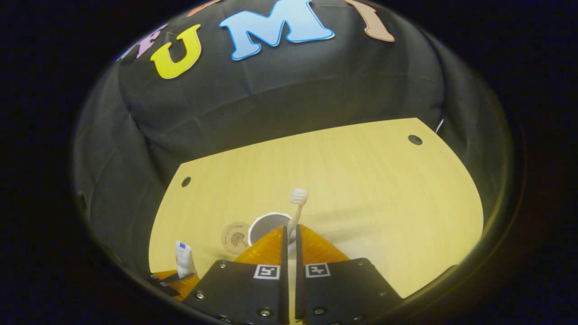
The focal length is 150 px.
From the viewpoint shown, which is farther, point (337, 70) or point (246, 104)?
point (246, 104)

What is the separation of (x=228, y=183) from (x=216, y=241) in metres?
0.200

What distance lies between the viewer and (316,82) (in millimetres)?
395

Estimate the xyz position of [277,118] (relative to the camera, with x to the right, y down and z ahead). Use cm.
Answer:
(-2.8, -24.8, 51.6)

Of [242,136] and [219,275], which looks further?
[242,136]

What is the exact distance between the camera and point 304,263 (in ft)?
0.263

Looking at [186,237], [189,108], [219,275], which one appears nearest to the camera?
[219,275]

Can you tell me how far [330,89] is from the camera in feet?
1.335

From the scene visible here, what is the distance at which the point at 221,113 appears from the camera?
51.8 centimetres

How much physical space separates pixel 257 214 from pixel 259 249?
9.20 inches

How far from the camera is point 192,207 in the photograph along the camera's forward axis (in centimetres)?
39.0

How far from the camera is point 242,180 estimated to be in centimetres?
41.4

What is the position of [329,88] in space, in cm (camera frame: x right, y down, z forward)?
(15.2, -33.7, 40.6)

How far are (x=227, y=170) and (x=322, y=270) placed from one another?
17.96 inches

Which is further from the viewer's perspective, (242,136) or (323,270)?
(242,136)

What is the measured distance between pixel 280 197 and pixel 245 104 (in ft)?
1.340

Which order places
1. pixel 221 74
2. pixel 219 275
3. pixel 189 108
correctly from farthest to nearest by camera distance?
pixel 189 108
pixel 221 74
pixel 219 275

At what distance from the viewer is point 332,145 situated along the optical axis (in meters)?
0.430

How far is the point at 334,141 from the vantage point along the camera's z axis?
0.438 metres

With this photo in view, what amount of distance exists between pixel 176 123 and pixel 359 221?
0.852 metres

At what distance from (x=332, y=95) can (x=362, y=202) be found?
40.9cm

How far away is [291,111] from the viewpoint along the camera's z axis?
1.608ft

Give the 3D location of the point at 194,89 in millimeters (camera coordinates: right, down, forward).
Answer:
(-371, -408, 424)
